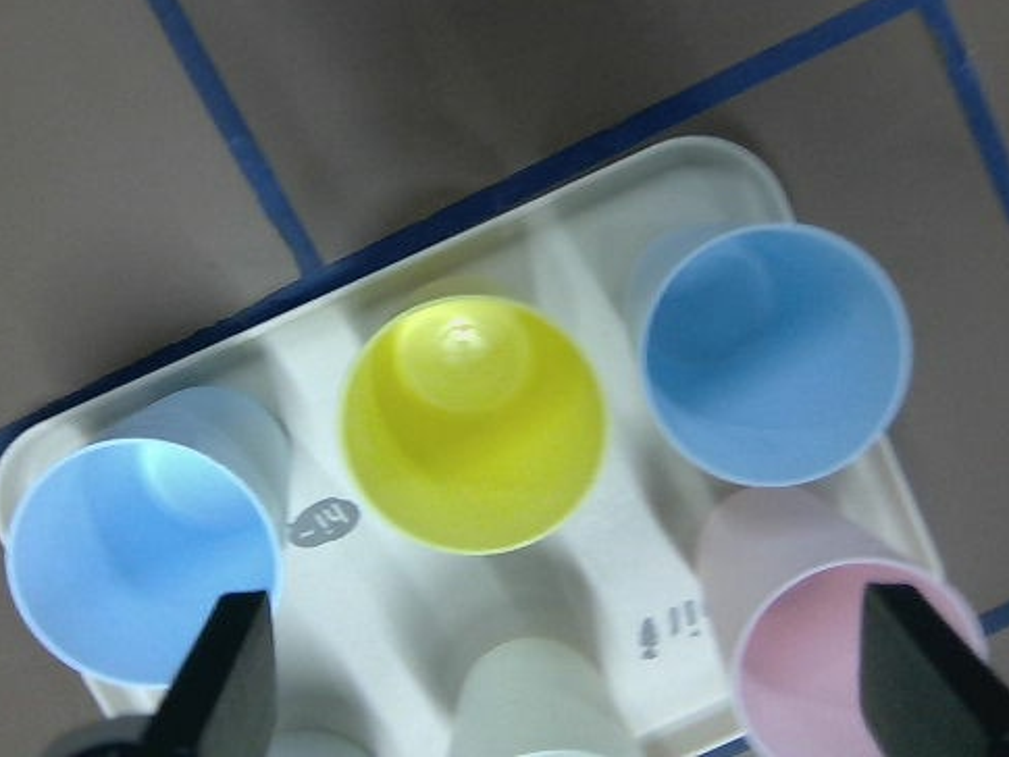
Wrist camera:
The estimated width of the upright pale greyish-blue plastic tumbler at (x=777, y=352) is 0.087 meters.
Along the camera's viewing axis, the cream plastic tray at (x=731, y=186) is 0.341 meters out.
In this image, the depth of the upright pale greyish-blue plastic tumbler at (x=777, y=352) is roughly 0.319 meters.
